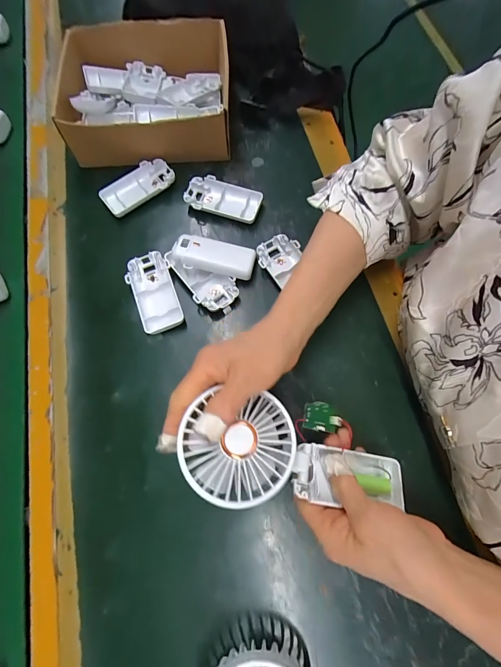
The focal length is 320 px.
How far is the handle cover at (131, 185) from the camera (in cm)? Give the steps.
Edges: (107, 208), (169, 165)
Physical span ≈ 9.7 cm
Span in the image = √((169 - 107)² + (208 - 165)²) = 75 px
Distance = focal length · physical span / span in the image = 320 · 9.7 / 75 = 41.4 cm
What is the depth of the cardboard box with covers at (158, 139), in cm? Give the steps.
Edges: (55, 93), (229, 93)
Physical span ≈ 23.4 cm
Span in the image = 229 - 55 = 174 px
Distance = focal length · physical span / span in the image = 320 · 23.4 / 174 = 43.0 cm
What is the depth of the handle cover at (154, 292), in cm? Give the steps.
Edges: (140, 257), (168, 330)
Physical span ≈ 8.9 cm
Span in the image = √((168 - 140)² + (330 - 257)²) = 78 px
Distance = focal length · physical span / span in the image = 320 · 8.9 / 78 = 36.5 cm
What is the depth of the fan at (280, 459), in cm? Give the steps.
Edges: (178, 461), (399, 463)
Physical span ≈ 17.4 cm
Span in the image = √((399 - 178)² + (463 - 461)²) = 221 px
Distance = focal length · physical span / span in the image = 320 · 17.4 / 221 = 25.2 cm
